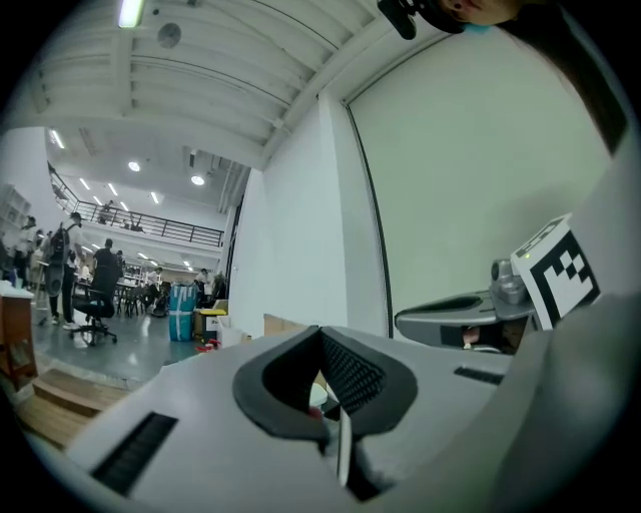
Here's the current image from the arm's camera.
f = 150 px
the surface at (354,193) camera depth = 0.61 metres
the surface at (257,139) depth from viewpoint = 1.63 metres
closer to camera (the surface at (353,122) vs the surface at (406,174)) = The surface at (406,174)
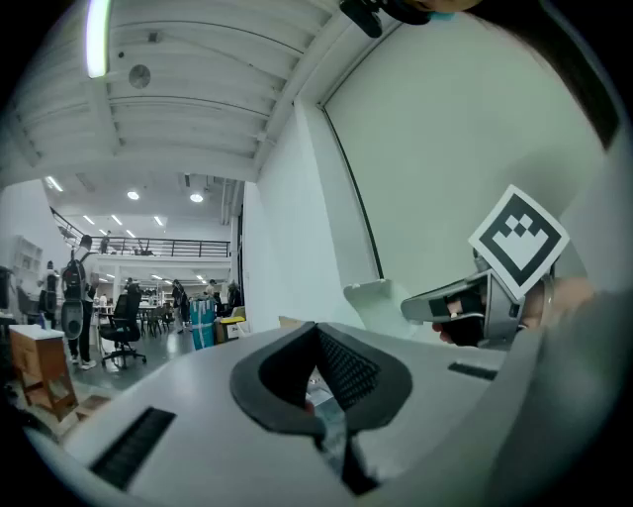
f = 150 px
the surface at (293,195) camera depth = 0.95 metres
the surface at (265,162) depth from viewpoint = 1.67 metres
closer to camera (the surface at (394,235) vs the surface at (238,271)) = The surface at (394,235)
